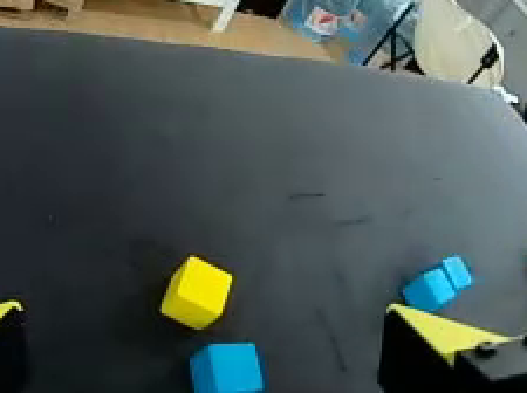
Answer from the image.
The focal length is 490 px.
- Width across the yellow cube at column 195, row 291, please. Measure in mm.
- ~36 mm
- what is distance of the yellow cube at column 195, row 291 to the camera
Measure in mm.
- ~277 mm
